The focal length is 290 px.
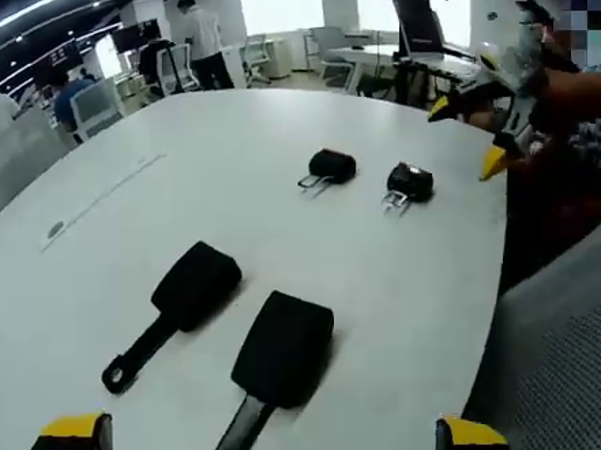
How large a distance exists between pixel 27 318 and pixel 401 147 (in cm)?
51.8

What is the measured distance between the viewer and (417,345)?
0.19 m

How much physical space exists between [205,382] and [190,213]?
0.601 ft

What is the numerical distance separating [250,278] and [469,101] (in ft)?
1.23

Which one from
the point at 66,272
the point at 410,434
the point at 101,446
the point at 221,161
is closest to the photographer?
the point at 101,446

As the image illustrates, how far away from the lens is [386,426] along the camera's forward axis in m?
0.15

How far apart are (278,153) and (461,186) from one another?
0.23 metres

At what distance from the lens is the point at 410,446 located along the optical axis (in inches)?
5.43

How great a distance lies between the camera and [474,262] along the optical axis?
0.23m

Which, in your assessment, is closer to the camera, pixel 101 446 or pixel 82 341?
pixel 101 446

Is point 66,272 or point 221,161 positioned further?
point 221,161

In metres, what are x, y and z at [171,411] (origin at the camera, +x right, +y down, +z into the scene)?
(-0.092, 0.131, 0.160)

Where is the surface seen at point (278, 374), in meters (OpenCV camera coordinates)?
(-0.012, 0.092, 0.162)

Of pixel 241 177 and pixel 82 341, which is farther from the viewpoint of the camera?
pixel 241 177

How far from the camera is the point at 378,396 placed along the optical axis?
0.17m

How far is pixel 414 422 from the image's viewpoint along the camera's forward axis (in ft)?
0.49

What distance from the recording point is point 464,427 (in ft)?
0.24

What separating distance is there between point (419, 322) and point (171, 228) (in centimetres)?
25.4

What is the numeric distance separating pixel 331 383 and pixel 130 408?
15.7 centimetres

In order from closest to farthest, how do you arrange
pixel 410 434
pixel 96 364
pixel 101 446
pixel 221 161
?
pixel 101 446
pixel 410 434
pixel 96 364
pixel 221 161

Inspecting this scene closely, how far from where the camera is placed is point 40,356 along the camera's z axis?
18.4cm

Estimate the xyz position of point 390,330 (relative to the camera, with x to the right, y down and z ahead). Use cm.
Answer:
(6.9, 7.6, 19.7)

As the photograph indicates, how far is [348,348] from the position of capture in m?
0.19
